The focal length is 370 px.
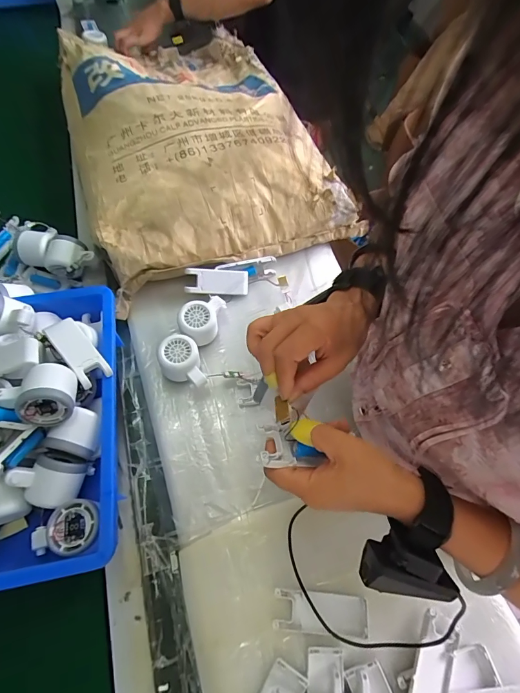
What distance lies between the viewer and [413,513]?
0.283 metres

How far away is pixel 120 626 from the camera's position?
410 millimetres

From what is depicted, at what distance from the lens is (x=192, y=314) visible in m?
0.541

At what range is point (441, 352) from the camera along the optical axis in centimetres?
28.2

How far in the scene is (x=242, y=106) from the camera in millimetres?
680

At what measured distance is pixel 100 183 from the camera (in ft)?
1.988

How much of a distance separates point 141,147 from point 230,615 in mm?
681

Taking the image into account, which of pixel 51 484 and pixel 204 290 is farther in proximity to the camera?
pixel 204 290

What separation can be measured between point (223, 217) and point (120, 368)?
0.937 feet

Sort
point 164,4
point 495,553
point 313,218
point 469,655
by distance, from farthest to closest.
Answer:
point 164,4
point 313,218
point 469,655
point 495,553

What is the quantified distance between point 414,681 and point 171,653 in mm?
259

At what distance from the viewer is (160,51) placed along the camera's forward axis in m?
0.932

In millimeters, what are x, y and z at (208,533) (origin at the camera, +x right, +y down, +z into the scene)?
(-63, 231, 451)

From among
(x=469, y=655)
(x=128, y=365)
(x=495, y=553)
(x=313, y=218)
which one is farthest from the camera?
(x=313, y=218)

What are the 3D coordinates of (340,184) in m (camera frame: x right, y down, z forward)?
(0.139, -0.277, 0.626)

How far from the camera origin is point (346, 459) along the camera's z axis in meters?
0.288

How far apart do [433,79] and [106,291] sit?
6.282ft

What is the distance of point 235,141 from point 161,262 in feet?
0.786

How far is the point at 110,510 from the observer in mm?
409

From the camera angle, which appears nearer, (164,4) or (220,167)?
(220,167)

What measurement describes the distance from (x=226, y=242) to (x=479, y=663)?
2.038 feet

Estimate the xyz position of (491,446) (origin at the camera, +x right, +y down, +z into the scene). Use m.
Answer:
(0.157, 0.068, 0.247)

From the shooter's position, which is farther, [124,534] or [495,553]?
[124,534]
